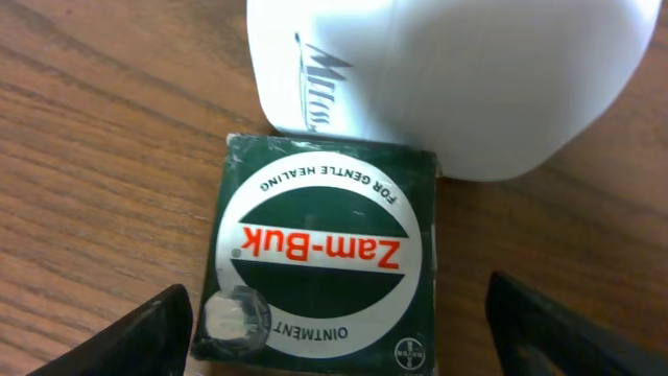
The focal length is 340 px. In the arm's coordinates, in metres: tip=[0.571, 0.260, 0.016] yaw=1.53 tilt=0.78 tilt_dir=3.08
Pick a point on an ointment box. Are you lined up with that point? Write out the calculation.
Ointment box: pixel (326, 260)
Spot straight below the gripper: (330, 310)
Error right in the picture ~ -0.002 m
Error up in the picture ~ 0.013 m
Picture right, in the arm's axes = (cos(yaw), sin(yaw)) = (cos(1.53), sin(1.53)) = (0.041, 0.999)
Picture up, in the arm's axes = (-sin(yaw), cos(yaw)) = (-0.999, 0.041)
Move = error right * picture right + error up * picture up = -0.002 * (0.041, 0.999) + 0.013 * (-0.999, 0.041) = (-0.013, -0.001) m
Goal = tip + move = (0.571, 0.260) + (-0.013, -0.001) = (0.558, 0.259) m
Length of the move = sqrt((-0.013)**2 + (-0.001)**2) = 0.013 m
Lined up (within 0.02 m)? 0.013 < 0.02, so yes
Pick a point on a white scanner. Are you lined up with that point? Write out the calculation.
White scanner: pixel (458, 72)
Spot straight below the gripper: (330, 310)
Error right in the picture ~ 0.029 m
Error up in the picture ~ 0.052 m
Picture right, in the arm's axes = (cos(yaw), sin(yaw)) = (cos(1.53), sin(1.53)) = (0.041, 0.999)
Picture up, in the arm's axes = (-sin(yaw), cos(yaw)) = (-0.999, 0.041)
Move = error right * picture right + error up * picture up = 0.029 * (0.041, 0.999) + 0.052 * (-0.999, 0.041) = (-0.051, 0.031) m
Goal = tip + move = (0.571, 0.260) + (-0.051, 0.031) = (0.520, 0.291) m
Length of the move = sqrt((-0.051)**2 + 0.031**2) = 0.060 m
Lined up (within 0.02 m)? 0.060 >= 0.02, so no
